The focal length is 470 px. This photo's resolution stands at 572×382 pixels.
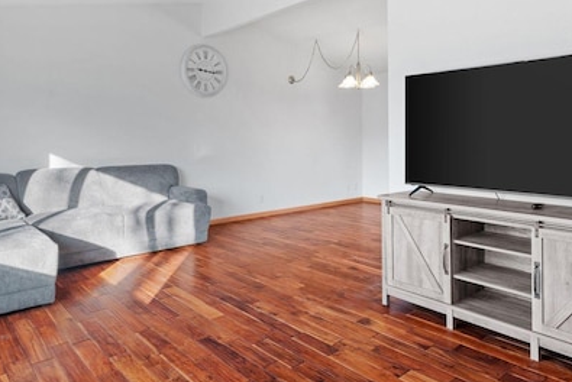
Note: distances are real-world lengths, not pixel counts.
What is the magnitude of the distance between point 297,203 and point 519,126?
4472 mm

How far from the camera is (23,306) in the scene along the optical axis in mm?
3274

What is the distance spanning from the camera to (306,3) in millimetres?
4187

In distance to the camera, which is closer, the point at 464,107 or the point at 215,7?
the point at 464,107

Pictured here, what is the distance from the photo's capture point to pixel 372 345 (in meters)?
2.77

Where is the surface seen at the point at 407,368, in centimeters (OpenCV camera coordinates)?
(60, 88, 251)

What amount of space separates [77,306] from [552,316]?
2926 millimetres

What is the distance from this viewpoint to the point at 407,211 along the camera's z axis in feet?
10.2

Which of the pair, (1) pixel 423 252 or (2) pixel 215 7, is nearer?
(1) pixel 423 252

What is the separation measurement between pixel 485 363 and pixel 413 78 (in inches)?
68.7

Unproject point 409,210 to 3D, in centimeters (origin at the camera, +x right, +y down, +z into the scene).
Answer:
(78, 12, 311)

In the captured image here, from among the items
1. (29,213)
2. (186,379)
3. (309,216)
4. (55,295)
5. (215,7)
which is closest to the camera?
(186,379)

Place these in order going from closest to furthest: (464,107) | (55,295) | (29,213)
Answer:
(464,107), (55,295), (29,213)

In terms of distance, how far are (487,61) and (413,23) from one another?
2.05 feet

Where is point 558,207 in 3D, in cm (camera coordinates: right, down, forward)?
(149, 8, 270)

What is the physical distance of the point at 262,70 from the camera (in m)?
6.48

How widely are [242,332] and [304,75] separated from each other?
15.7ft

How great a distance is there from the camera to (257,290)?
368 centimetres

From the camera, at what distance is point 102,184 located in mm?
5057

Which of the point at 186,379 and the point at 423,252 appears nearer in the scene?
the point at 186,379

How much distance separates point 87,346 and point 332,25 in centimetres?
461

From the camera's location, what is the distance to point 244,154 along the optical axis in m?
6.37

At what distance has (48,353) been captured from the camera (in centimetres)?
266
